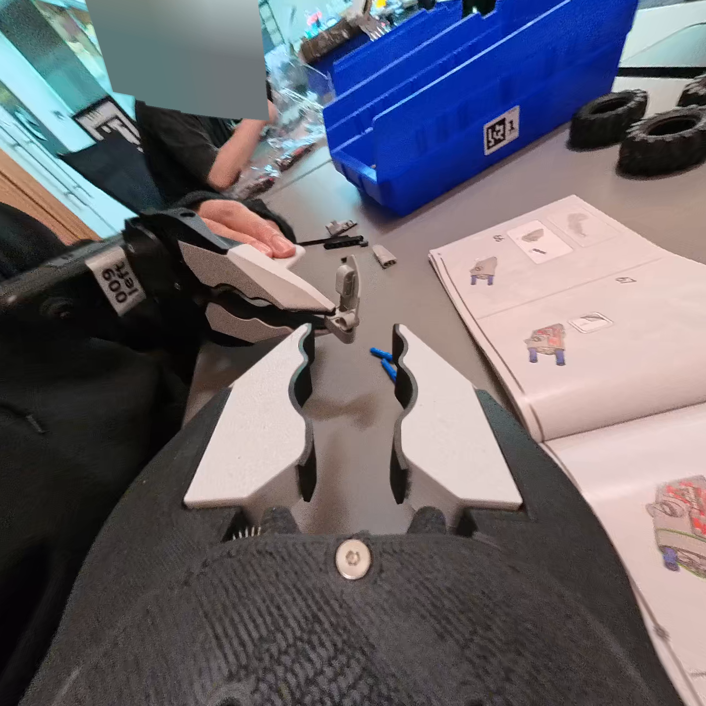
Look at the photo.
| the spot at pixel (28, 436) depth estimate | 19.0 centimetres |
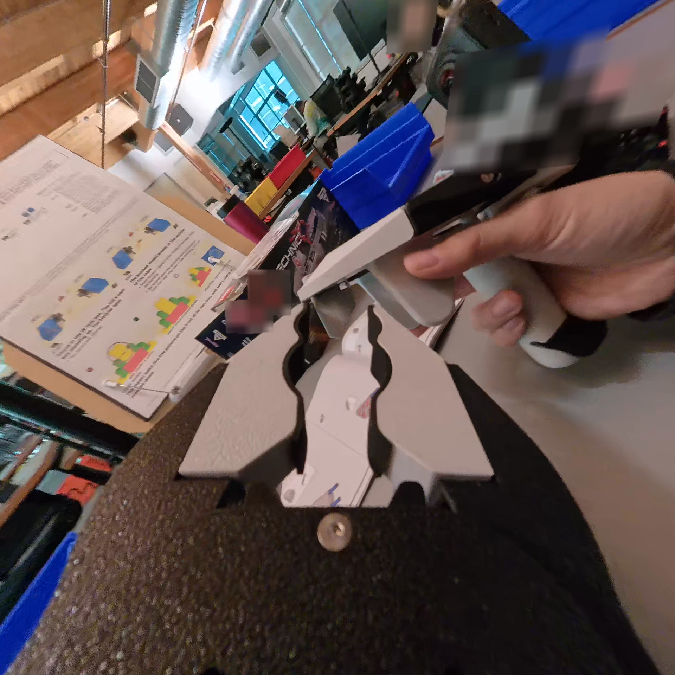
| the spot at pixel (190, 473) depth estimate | 6.3 centimetres |
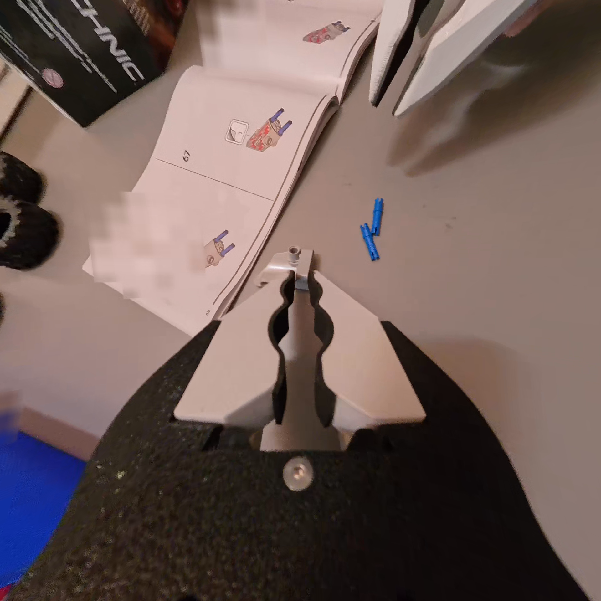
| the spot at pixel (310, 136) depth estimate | 16.9 centimetres |
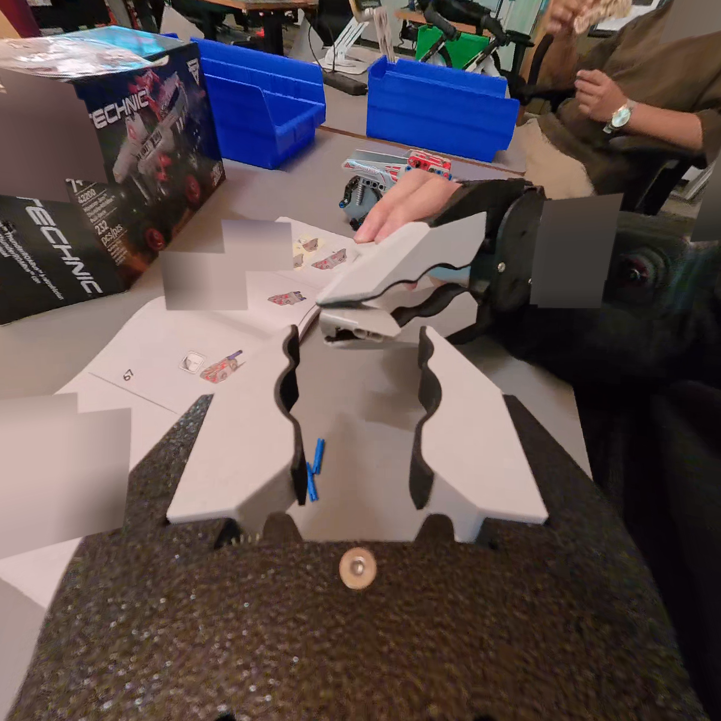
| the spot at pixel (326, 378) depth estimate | 25.1 centimetres |
